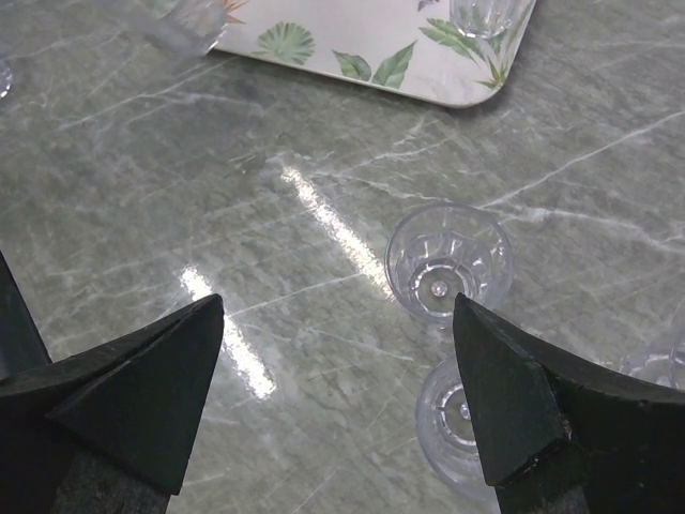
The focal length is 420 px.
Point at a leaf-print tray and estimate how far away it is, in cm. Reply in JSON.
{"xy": [402, 47], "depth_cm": 43.8}
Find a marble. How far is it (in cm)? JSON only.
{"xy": [167, 181], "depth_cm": 43.8}
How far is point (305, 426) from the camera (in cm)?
34.3
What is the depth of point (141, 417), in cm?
9.3
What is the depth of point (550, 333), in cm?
33.7
